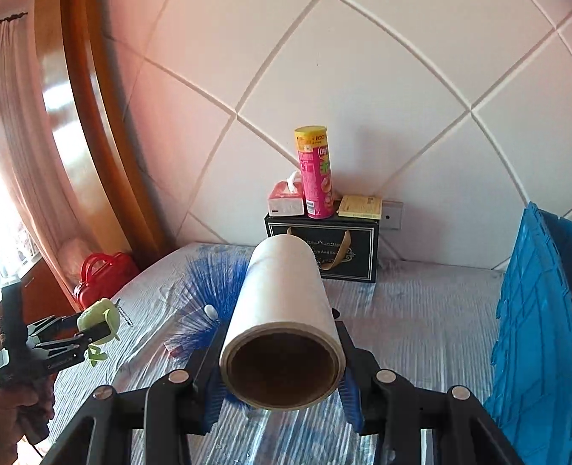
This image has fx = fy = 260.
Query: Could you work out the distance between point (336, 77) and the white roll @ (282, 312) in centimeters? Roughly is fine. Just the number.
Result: 60
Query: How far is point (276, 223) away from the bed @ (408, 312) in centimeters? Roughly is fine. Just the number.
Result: 39
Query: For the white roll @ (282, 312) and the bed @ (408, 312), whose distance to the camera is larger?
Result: bed
